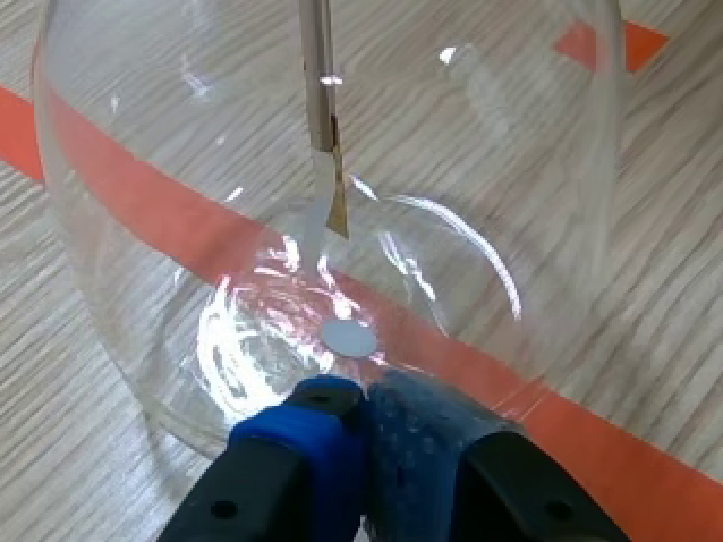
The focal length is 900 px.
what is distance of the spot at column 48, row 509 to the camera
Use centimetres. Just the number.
16.3
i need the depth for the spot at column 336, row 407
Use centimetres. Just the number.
11.3
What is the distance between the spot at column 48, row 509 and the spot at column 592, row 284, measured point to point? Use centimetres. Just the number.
12.0
